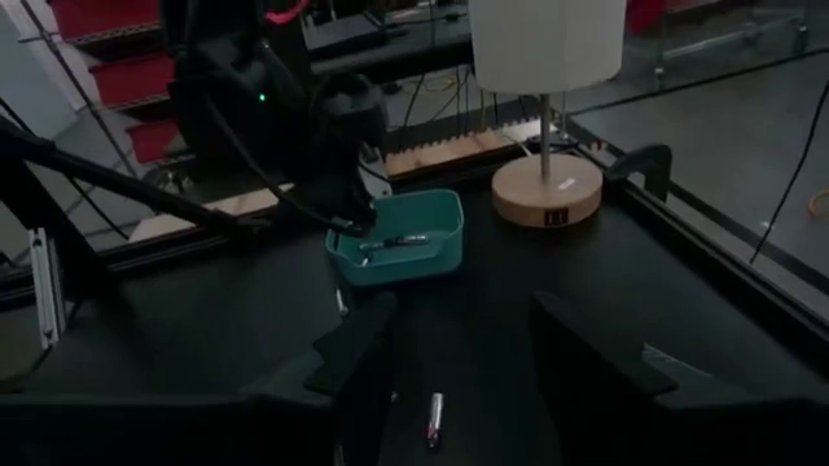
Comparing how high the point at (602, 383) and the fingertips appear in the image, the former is lower.
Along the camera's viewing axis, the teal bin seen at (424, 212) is 53.0 cm out.
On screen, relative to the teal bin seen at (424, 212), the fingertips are lower.
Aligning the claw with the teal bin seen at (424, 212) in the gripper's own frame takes 0.4 cm to the left and 10.5 cm down.
